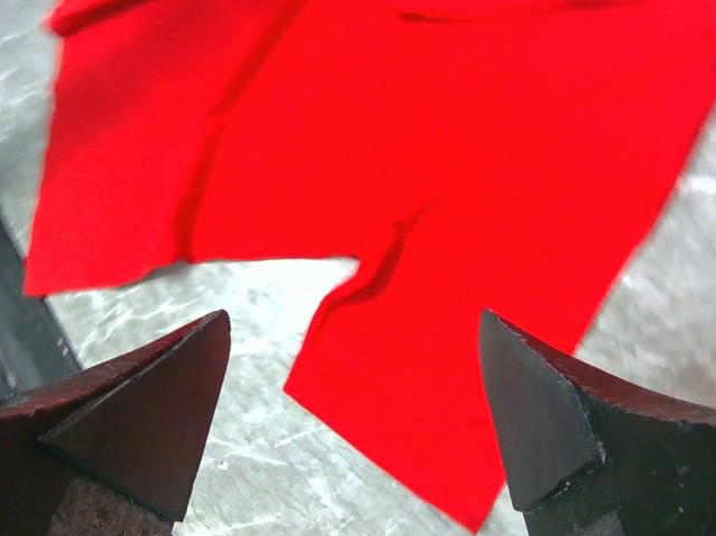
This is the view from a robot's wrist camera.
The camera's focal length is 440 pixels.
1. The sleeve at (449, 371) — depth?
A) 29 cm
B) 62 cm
A
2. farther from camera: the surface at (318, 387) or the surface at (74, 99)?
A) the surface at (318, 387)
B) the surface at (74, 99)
B
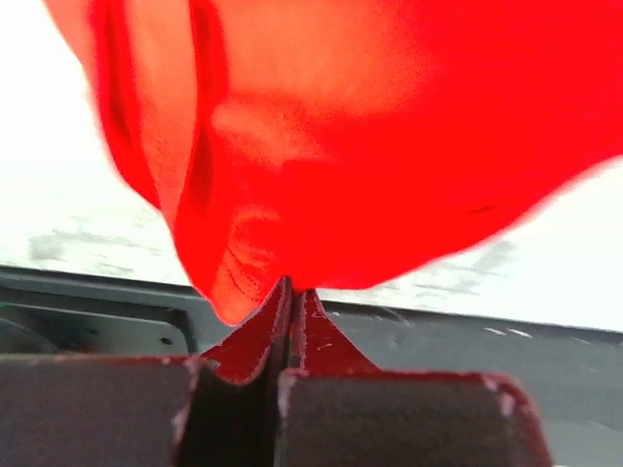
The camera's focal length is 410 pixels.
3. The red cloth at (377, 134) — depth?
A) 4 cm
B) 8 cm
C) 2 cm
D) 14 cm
D
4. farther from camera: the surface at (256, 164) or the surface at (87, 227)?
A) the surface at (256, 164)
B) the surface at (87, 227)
B
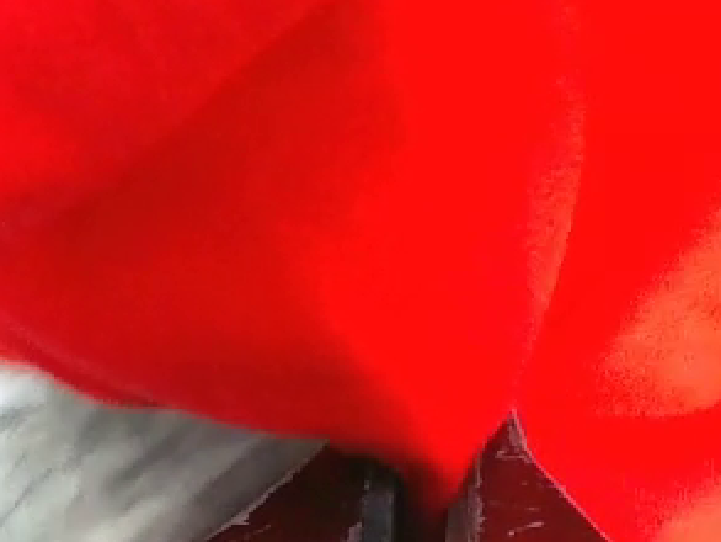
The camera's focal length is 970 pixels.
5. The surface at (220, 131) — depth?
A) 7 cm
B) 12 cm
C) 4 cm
B
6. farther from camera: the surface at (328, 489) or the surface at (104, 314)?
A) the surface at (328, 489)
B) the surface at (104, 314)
B
